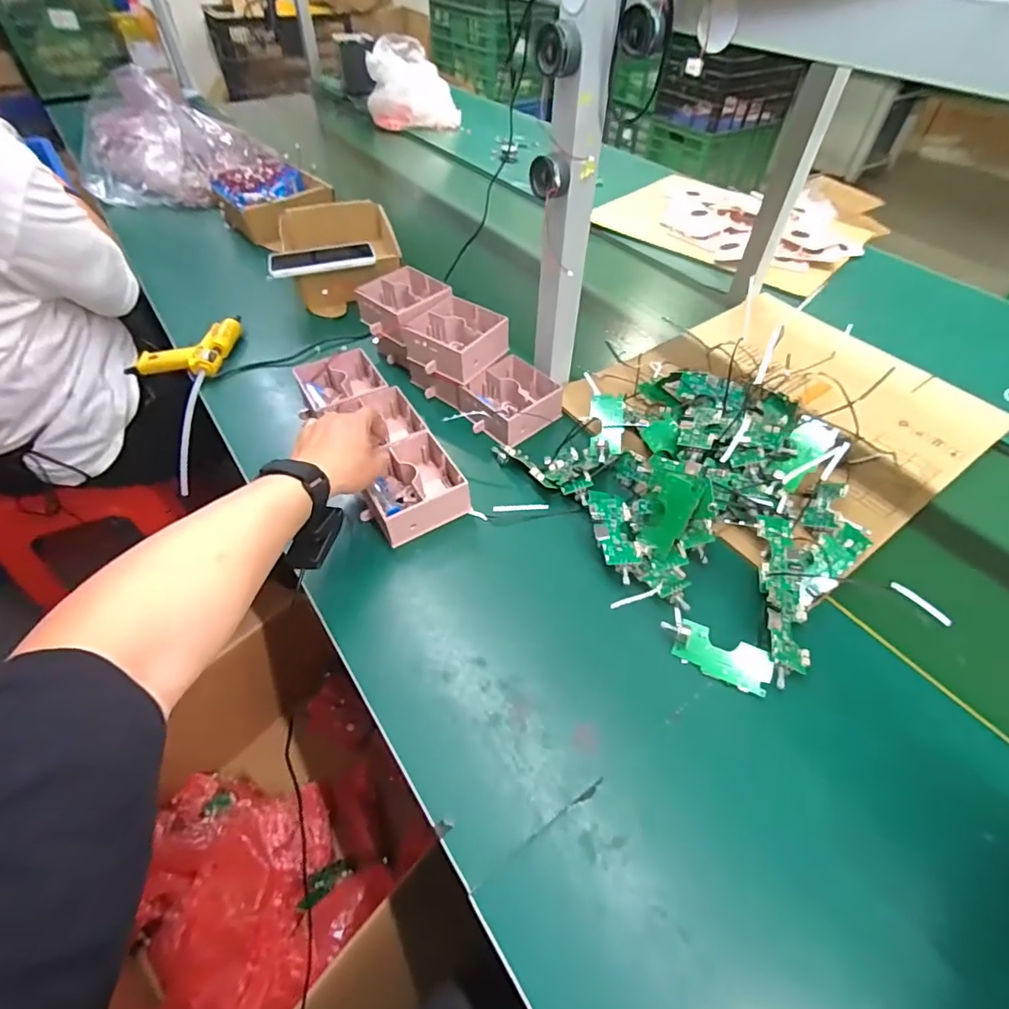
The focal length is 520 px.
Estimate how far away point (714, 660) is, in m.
0.469
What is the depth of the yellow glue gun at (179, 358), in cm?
78.2
